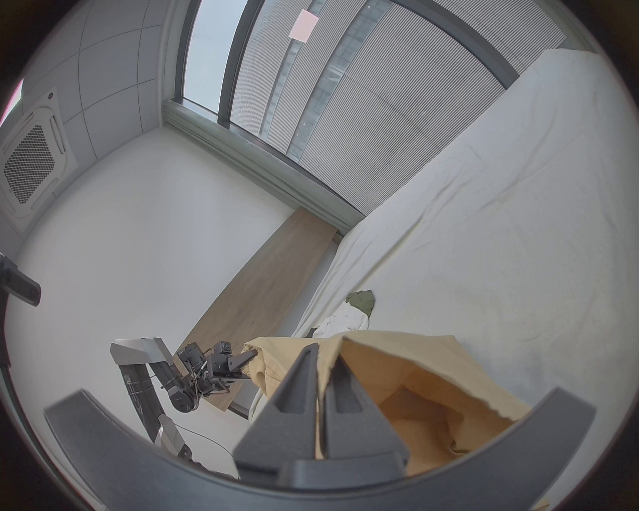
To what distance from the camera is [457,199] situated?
1.297 ft

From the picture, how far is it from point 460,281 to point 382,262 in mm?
334

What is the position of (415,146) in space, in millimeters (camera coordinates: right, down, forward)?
(610, -688, 887)

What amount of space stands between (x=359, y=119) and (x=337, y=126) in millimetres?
160

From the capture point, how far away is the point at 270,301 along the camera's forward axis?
101.5 centimetres

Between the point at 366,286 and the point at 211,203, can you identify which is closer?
the point at 366,286

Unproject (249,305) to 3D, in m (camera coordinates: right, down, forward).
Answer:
(-0.410, 0.293, 0.955)

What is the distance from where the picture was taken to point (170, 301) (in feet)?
2.65

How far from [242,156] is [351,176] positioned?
0.92 meters

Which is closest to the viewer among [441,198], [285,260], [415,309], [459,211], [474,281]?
[474,281]

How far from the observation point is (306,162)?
1.33 m

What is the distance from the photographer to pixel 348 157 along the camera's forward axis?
115.2 cm

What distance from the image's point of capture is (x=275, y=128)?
1200 mm

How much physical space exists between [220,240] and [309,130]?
103.8 cm

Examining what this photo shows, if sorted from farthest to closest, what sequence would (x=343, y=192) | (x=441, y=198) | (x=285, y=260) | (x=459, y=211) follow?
(x=343, y=192), (x=285, y=260), (x=441, y=198), (x=459, y=211)

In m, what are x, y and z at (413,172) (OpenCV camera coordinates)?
(0.636, -0.560, 1.003)

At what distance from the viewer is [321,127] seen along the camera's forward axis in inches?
42.05

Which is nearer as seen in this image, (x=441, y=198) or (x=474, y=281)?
(x=474, y=281)

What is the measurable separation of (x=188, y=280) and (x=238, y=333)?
17.94 inches

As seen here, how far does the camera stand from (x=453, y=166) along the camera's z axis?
508 mm

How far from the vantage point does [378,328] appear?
1.307 ft

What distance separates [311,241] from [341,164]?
0.64 metres
